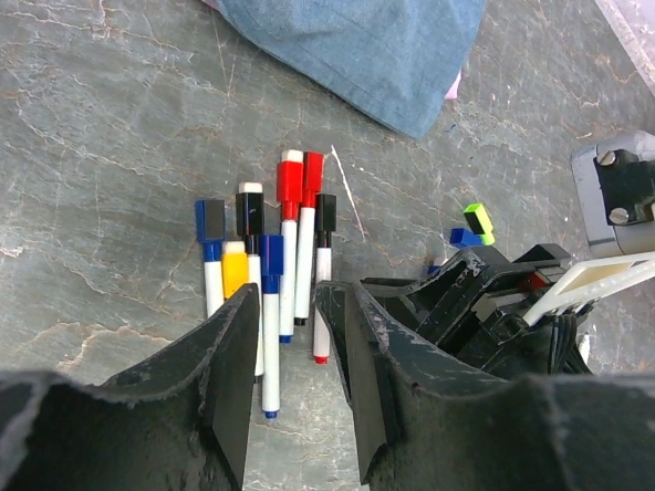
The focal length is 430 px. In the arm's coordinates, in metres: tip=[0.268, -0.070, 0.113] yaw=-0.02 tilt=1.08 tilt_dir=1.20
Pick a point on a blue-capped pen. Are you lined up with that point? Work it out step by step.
Blue-capped pen: at (269, 316)
Where the gripper would land if lowered vertically: (206, 289)
Gap right in the picture: about 0.036 m
Gap up in the picture: about -0.016 m
Picture right, in the arm's axes = (cos(yaw), sin(yaw)) = (cos(-0.02), sin(-0.02)) = (1.000, -0.020)
Picture up, in the arm's axes = (-sin(yaw), cos(yaw)) = (0.020, 1.000)
Move = gap right * picture right + gap up * picture up = 0.036 * (1.000, -0.020) + (-0.016) * (0.020, 1.000) = (0.036, -0.017) m
New position = tip + move = (0.268, -0.070) + (0.036, -0.017) = (0.304, -0.087) m
Length of the move = sqrt(0.036^2 + (-0.017)^2) = 0.040 m
Lined up (within 0.02 m)? 0.040 >= 0.02, so no
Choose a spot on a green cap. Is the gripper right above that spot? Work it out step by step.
Green cap: at (479, 217)
Where the gripper would land if lowered vertically: (206, 289)
Gap right in the picture: about 0.218 m
Gap up in the picture: about 0.052 m
Picture right, in the arm's axes = (cos(yaw), sin(yaw)) = (cos(-0.02), sin(-0.02)) = (1.000, -0.020)
Picture up, in the arm's axes = (-sin(yaw), cos(yaw)) = (0.020, 1.000)
Move = gap right * picture right + gap up * picture up = 0.218 * (1.000, -0.020) + 0.052 * (0.020, 1.000) = (0.219, 0.048) m
New position = tip + move = (0.268, -0.070) + (0.219, 0.048) = (0.487, -0.022) m
Length of the move = sqrt(0.219^2 + 0.048^2) = 0.224 m
Lined up (within 0.02 m)? 0.224 >= 0.02, so no
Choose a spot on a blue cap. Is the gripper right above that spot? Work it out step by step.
Blue cap: at (463, 237)
Where the gripper would land if lowered vertically: (206, 289)
Gap right in the picture: about 0.198 m
Gap up in the picture: about 0.036 m
Picture right, in the arm's axes = (cos(yaw), sin(yaw)) = (cos(-0.02), sin(-0.02)) = (1.000, -0.020)
Picture up, in the arm's axes = (-sin(yaw), cos(yaw)) = (0.020, 1.000)
Move = gap right * picture right + gap up * picture up = 0.198 * (1.000, -0.020) + 0.036 * (0.020, 1.000) = (0.199, 0.032) m
New position = tip + move = (0.268, -0.070) + (0.199, 0.032) = (0.467, -0.038) m
Length of the move = sqrt(0.199^2 + 0.032^2) = 0.202 m
Lined up (within 0.02 m)? 0.202 >= 0.02, so no
